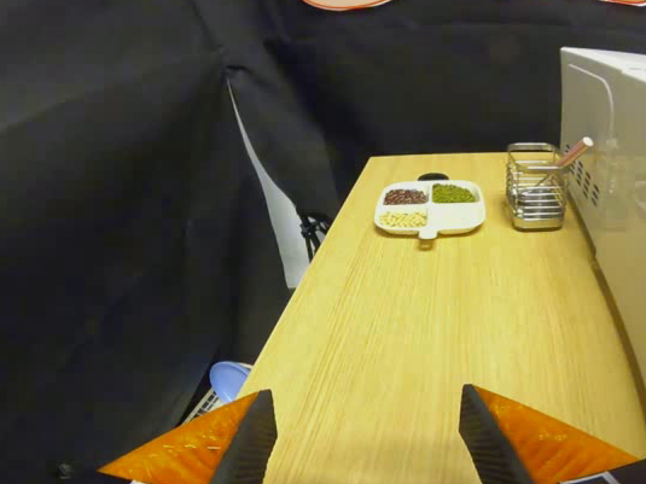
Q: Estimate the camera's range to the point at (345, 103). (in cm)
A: approx. 85.2 centimetres
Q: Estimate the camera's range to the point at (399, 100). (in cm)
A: approx. 79.3 centimetres
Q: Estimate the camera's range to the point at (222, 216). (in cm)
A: approx. 89.3 centimetres
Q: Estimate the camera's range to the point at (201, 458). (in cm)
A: approx. 9.4 centimetres
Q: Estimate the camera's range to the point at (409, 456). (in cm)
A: approx. 25.4 centimetres
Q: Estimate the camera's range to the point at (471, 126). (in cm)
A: approx. 77.5 centimetres
